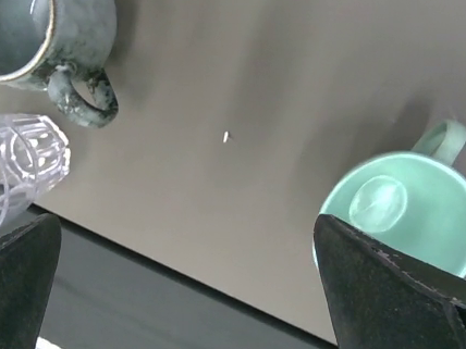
Prompt: Which way, right or left, should the view swing so the shot moves off the grey-teal mug located at (11, 3) and onto the mint-green mug located at (409, 211)?
Response: Right

Prompt: If the mint-green mug located at (409, 211) were pushed directly away from the centre of the photo, which way would it move in the image, left or right?
Response: Right

Prompt: Does dragging the grey-teal mug located at (11, 3) leftward take it away from the middle of the image?
Response: Yes

